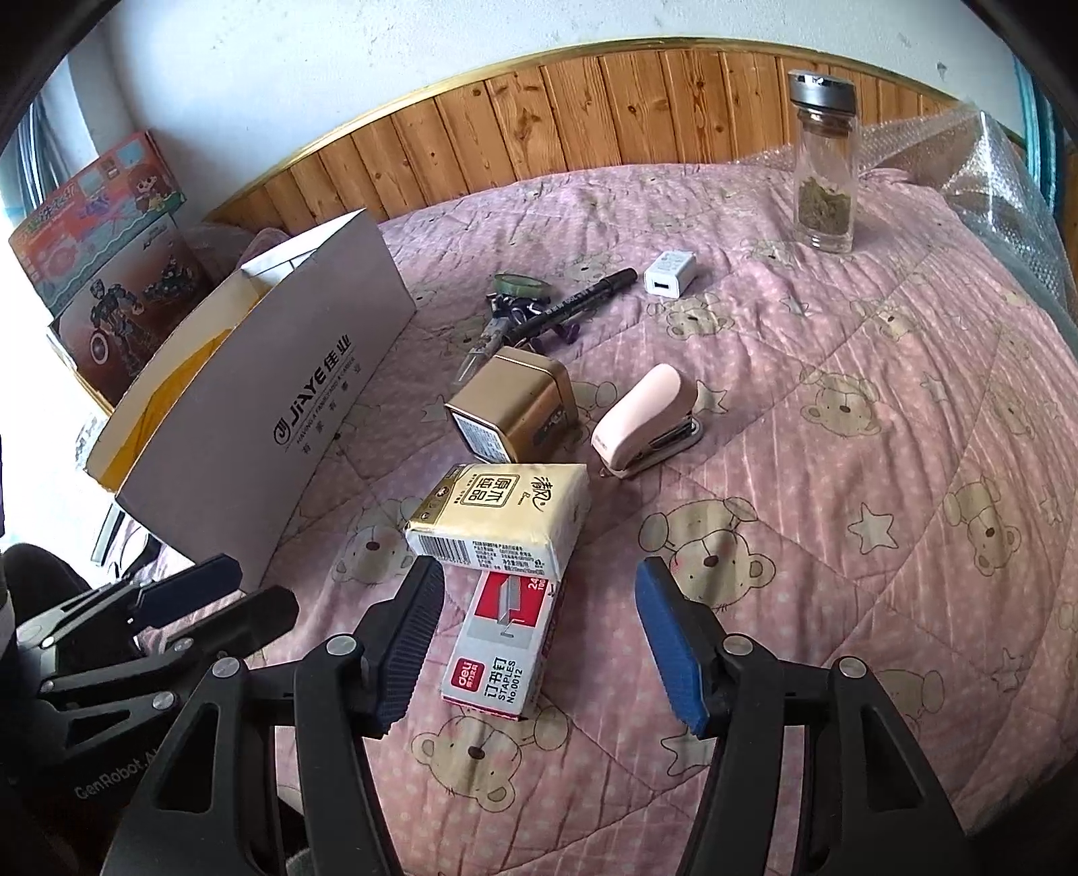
Operator: Someone ordered these by distance from the lens, farthest first: the pink stapler, then the white charger. Is that wrong or correct?
Robot: wrong
Operator: Would the pink stapler need a longer hook than the white charger to pull it in to the camera?
Robot: no
Operator: With y growing downward, would a filter keeping objects whose y is greater than the y of the pink stapler keep the white charger?
Robot: no
